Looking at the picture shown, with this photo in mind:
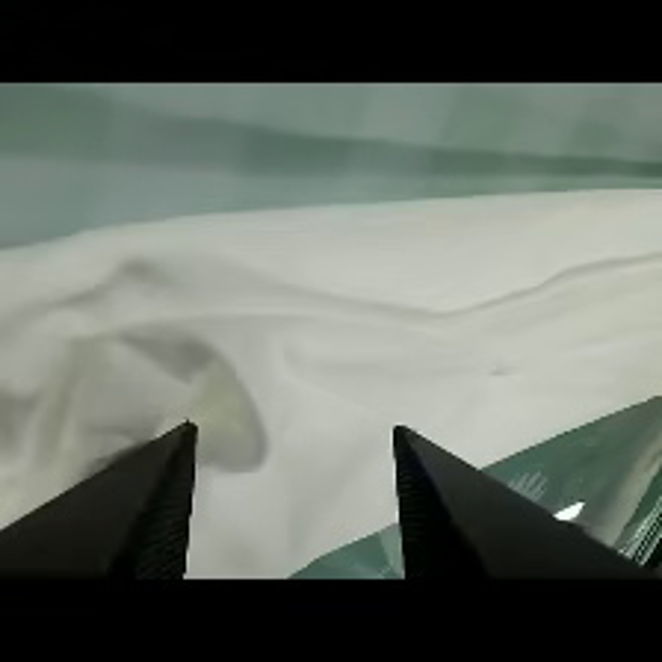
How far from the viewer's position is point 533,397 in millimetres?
412

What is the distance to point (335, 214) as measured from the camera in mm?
227

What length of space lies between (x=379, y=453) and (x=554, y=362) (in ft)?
0.448

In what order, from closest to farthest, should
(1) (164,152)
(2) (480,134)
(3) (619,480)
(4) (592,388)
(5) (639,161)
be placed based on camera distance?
(1) (164,152) < (2) (480,134) < (5) (639,161) < (4) (592,388) < (3) (619,480)

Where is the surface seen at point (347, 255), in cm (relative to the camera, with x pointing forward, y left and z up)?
(24.2, -1.3, 3.0)

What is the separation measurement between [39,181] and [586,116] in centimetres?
22.3

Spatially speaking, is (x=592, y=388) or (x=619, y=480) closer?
(x=592, y=388)

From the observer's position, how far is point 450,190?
260 millimetres

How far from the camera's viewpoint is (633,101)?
0.306 metres

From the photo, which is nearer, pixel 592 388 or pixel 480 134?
pixel 480 134

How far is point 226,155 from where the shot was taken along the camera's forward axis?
190 millimetres

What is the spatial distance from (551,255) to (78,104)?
0.788 ft

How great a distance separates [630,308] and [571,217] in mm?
138

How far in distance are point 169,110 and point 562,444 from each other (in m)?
0.401

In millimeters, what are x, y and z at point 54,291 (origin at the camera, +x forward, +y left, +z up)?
(177, 63, 13)

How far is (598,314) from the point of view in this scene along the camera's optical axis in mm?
407

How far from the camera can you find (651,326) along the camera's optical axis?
0.473 metres

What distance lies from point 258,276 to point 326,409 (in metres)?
0.081

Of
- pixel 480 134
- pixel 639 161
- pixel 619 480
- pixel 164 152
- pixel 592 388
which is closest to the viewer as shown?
pixel 164 152

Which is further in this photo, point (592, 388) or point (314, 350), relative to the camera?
point (592, 388)

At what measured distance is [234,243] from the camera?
20.8 cm

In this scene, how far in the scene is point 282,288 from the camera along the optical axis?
0.755 ft

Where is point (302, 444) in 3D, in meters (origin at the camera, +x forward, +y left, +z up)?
(0.283, 0.002, -0.041)
